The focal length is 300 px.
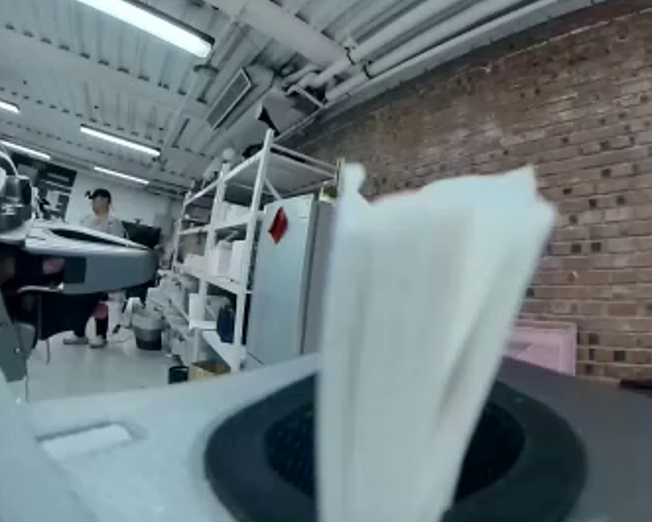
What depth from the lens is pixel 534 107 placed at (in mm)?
1040

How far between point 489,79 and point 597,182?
2.728 feet

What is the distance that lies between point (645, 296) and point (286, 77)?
2790mm

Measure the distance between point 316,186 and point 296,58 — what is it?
1.131 m

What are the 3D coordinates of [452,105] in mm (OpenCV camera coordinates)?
(703, -888, 1446)

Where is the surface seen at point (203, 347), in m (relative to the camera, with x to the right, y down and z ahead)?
(-1.007, 0.722, 2.513)

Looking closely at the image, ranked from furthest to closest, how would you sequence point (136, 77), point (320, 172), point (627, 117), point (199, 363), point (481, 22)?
1. point (136, 77)
2. point (199, 363)
3. point (320, 172)
4. point (481, 22)
5. point (627, 117)

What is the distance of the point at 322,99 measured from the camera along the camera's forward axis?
220.5 cm

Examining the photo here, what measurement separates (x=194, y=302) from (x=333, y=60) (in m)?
2.278

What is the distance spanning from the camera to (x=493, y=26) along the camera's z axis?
1053 millimetres

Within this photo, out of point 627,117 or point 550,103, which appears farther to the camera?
point 550,103

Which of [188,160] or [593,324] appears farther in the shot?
[188,160]

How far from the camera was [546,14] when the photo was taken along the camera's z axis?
91.7cm

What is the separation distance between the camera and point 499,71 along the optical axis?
46.78 inches

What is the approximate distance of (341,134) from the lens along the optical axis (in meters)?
2.328

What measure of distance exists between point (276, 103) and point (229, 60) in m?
0.646

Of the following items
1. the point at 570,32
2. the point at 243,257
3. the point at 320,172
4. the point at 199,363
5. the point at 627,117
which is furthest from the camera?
the point at 199,363

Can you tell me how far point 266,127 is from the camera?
2.467 m

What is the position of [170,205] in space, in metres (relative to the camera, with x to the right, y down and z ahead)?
(-2.911, -0.914, 5.433)

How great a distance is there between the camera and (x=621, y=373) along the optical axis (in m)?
0.756

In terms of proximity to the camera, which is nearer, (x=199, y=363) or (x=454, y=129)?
(x=454, y=129)

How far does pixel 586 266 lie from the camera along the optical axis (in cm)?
88.3

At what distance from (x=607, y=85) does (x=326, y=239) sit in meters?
1.480
